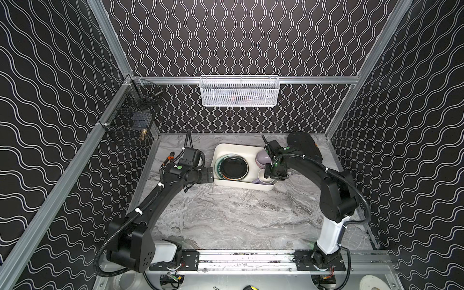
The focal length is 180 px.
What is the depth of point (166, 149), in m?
1.149
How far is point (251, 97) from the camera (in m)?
0.975
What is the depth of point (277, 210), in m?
0.901
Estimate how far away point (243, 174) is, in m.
0.968
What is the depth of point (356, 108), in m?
0.994
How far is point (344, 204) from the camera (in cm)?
51.6
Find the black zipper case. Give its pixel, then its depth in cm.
(307, 141), 111.0 cm
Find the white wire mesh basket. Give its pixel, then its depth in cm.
(261, 92), 96.3 cm
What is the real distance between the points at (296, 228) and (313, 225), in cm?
8.2
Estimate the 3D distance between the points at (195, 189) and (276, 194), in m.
0.434
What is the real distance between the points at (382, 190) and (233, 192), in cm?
69.0
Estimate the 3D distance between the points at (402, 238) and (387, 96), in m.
0.587
